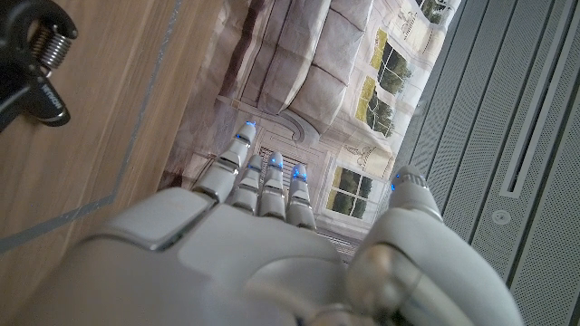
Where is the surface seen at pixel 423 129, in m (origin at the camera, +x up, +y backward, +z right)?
(0.310, -1.648, 1.065)

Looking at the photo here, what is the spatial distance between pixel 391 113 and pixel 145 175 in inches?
34.56

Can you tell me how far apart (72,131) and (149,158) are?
0.857 ft

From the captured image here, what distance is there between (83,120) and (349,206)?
0.77 m

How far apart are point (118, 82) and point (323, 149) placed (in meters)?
0.61

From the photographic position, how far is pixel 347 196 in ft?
2.66

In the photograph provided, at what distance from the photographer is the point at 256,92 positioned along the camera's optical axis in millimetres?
625

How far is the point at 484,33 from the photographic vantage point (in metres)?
1.47

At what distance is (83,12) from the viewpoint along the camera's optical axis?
0.670 feet

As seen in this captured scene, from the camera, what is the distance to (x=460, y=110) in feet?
4.68

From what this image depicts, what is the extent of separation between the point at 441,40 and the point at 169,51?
1019 millimetres

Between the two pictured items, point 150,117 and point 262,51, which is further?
point 262,51

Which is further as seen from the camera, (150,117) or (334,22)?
(334,22)

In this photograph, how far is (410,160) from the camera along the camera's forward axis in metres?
1.66

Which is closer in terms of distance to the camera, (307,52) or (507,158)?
(307,52)

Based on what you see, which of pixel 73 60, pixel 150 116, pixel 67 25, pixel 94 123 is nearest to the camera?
pixel 67 25

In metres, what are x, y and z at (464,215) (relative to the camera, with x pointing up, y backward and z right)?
(-0.254, -1.197, 1.016)

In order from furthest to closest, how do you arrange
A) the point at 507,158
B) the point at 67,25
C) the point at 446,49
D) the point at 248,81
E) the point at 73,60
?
the point at 446,49, the point at 507,158, the point at 248,81, the point at 73,60, the point at 67,25

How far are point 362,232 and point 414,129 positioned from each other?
4.172ft

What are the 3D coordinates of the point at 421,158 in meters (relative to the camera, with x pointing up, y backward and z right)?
(0.080, -1.573, 1.002)

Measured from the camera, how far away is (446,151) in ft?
4.67

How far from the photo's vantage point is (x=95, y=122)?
27.3 cm

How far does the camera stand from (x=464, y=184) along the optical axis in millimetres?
1255
